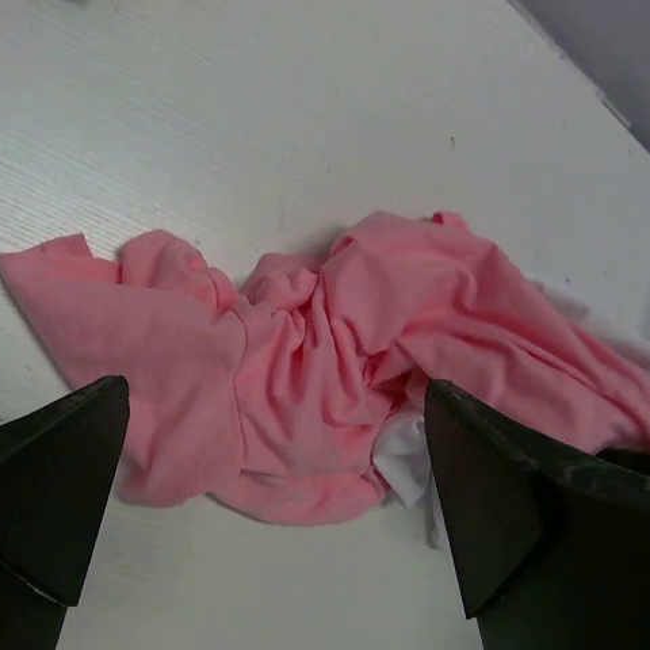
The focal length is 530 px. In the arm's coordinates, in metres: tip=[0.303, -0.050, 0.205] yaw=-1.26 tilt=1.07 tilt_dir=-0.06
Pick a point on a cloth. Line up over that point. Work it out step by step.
Cloth: pixel (268, 385)
Going straight down, the gripper lands at: (103, 376)
Offset right in the picture ≈ 0.078 m
Offset up in the picture ≈ -0.004 m
Picture right, in the arm's axes = (cos(yaw), sin(yaw)) = (cos(-1.26), sin(-1.26)) = (0.306, -0.952)
Picture up, in the arm's axes = (-sin(yaw), cos(yaw)) = (0.952, 0.306)
Move = offset right × picture right + offset up × picture up = 0.078 × (0.306, -0.952) + (-0.004) × (0.952, 0.306) = (0.020, -0.075) m
Goal = tip + move = (0.303, -0.050) + (0.020, -0.075) = (0.323, -0.125) m
Length of the move = √(0.020² + (-0.075)²) = 0.078 m
Lined up before moving (within 0.02 m)? 0.078 ≥ 0.02, so no
